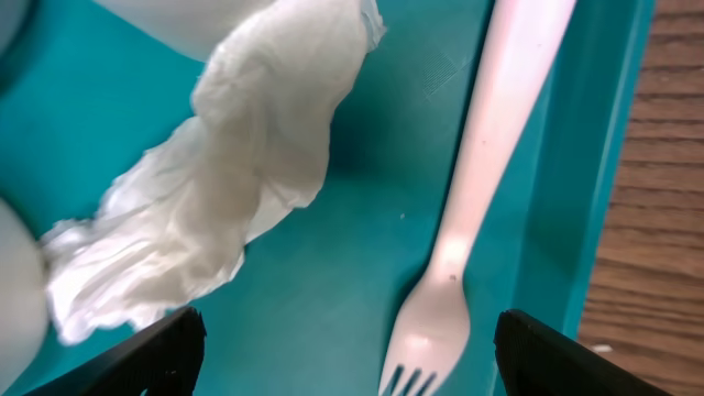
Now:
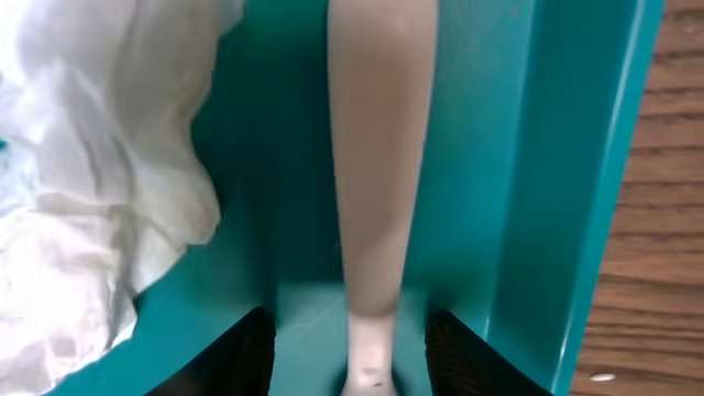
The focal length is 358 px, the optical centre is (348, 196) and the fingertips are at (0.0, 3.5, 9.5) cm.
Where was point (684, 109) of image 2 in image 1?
[664, 135]
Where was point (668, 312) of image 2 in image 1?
[654, 295]
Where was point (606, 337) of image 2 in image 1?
[605, 313]
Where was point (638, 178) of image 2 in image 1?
[629, 184]
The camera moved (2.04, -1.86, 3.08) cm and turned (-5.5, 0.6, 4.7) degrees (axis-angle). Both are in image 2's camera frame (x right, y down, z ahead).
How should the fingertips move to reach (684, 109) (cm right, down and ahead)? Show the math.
Same point in image 1: (664, 135)
Lens distortion: small
Without the rotation = (664, 135) rotated by (5.5, -0.6, -4.7) degrees = (658, 73)
Disparity in y = 73 - 109 = -36 px
Pixels from centre = 73 - 196 = -123 px
Depth = (focal length · move down - pixels from centre · move ahead) / disparity = (358 · (-1.86) - (-123) · 3.08) / (-36) = (-665.88 - (-378.84)) / (-36) = -287.04 / (-36) = 8.0 cm
Right of the camera = (x - centre x) · depth / focal length = (684 - 348) · 8.0 / 358 = 7.5 cm
Down from the camera = (y - centre y) · depth / focal length = (109 - 196) · 8.0 / 358 = -1.9 cm
Offset = (right, down, depth) - fingertips = (7.5, -1.9, 8.0) - (0.0, 3.5, 9.5) = (7.5, -5.4, -1.5) cm
Would the fingertips close on that exact spot? no
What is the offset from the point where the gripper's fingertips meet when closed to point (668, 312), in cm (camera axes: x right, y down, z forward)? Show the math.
Same point in image 1: (654, 295)
Lens distortion: small
Without the rotation = (654, 295) rotated by (5.5, -0.6, -4.7) degrees = (648, 234)
Disparity in y = 234 - 312 = -78 px
Pixels from centre = 234 - 196 = 38 px
Depth = (focal length · move down - pixels from centre · move ahead) / disparity = (358 · (-1.86) - 38 · 3.08) / (-78) = (-665.88 - 117.04) / (-78) = -782.92 / (-78) = 10.0 cm
Right of the camera = (x - centre x) · depth / focal length = (668 - 348) · 10.0 / 358 = 8.9 cm
Down from the camera = (y - centre y) · depth / focal length = (312 - 196) · 10.0 / 358 = 3.2 cm
Offset = (right, down, depth) - fingertips = (8.9, 3.2, 10.0) - (0.0, 3.5, 9.5) = (8.9, -0.3, 0.5) cm
Would the fingertips close on that exact spot? no
